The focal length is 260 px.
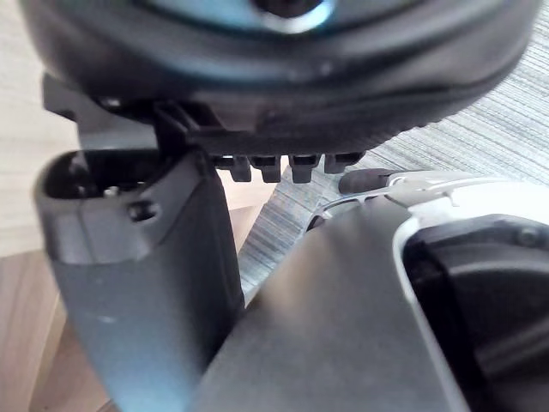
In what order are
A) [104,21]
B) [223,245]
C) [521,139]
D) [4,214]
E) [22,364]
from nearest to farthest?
1. [104,21]
2. [223,245]
3. [4,214]
4. [22,364]
5. [521,139]

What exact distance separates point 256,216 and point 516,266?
0.573 meters

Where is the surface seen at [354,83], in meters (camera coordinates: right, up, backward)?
(0.015, 0.025, -0.051)

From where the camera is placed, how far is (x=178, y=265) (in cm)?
5.3

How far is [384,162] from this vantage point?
0.553 meters

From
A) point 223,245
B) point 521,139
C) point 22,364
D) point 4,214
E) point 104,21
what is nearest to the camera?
point 104,21

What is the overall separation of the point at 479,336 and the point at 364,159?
0.526 metres

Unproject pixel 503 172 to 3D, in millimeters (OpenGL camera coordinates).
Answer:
(430, 69, -486)

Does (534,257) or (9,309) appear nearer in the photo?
(534,257)

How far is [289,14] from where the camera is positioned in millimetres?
43

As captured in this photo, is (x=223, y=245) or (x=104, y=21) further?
(x=223, y=245)

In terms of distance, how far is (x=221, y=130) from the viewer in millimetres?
63

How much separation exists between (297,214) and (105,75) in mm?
587

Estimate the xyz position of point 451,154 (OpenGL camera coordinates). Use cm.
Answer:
(34.4, 10.8, -51.0)

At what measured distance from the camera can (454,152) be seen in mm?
508

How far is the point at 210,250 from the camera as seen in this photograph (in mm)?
62

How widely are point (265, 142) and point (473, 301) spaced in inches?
4.04

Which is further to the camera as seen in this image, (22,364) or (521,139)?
(521,139)

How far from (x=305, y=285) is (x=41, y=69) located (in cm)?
26.8

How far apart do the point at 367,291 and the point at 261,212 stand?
0.594m

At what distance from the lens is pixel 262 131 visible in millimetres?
64

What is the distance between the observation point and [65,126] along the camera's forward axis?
0.744 feet

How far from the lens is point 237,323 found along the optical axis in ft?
0.234
